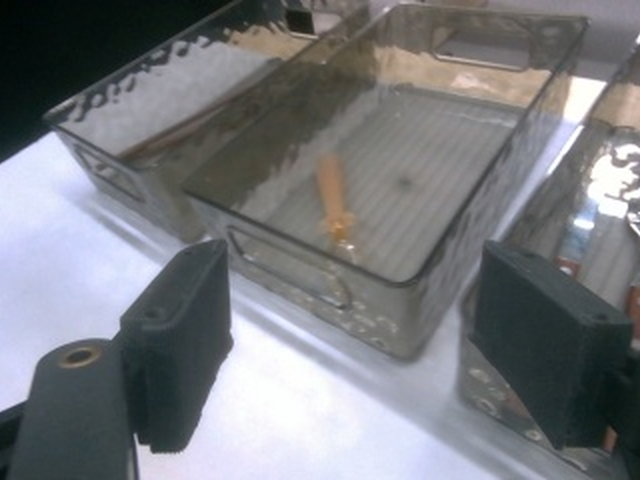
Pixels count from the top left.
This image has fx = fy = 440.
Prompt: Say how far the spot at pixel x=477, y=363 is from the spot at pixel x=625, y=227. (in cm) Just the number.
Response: 16.0

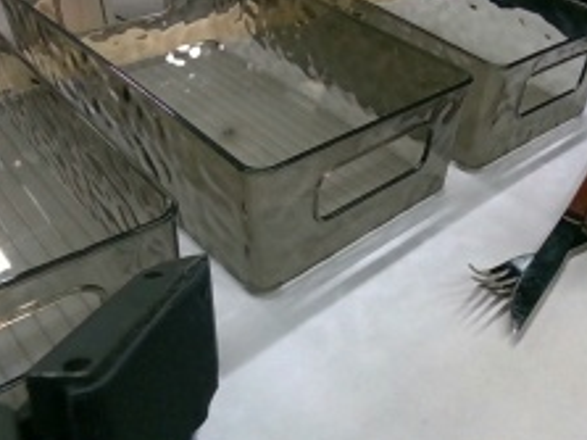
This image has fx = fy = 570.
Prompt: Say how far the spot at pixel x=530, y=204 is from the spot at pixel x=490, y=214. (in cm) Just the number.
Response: 3.1

